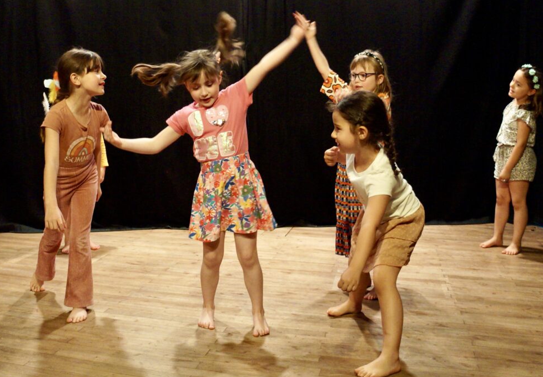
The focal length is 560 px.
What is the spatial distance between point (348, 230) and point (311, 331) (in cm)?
58

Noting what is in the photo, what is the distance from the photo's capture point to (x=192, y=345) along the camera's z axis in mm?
2352

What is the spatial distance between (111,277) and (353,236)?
5.14 ft

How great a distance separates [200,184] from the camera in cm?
239

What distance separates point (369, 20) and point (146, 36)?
1755 mm

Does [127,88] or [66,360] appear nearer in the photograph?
[66,360]

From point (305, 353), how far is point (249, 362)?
0.24m

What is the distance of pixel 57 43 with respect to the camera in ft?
14.6

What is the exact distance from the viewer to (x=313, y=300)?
9.40 ft

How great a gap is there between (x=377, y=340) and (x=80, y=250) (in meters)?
1.43

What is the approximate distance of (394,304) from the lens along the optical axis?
2067mm

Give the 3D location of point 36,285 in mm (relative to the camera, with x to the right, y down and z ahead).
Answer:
(-1276, 527, 3014)

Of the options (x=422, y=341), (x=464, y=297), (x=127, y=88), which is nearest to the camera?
(x=422, y=341)

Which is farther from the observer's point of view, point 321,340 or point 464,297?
point 464,297

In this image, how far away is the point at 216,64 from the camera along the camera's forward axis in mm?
2312

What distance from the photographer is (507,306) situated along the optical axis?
2.77m

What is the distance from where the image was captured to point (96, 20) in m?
4.40

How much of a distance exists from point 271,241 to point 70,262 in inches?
66.9

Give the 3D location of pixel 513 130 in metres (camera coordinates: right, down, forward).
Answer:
(1.62, -0.39, 3.73)

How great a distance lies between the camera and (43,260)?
290 cm

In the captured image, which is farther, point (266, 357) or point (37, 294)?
point (37, 294)

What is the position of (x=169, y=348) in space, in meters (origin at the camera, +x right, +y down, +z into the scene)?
(-0.43, 0.67, 2.33)

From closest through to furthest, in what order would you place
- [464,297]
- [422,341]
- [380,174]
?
[380,174] < [422,341] < [464,297]
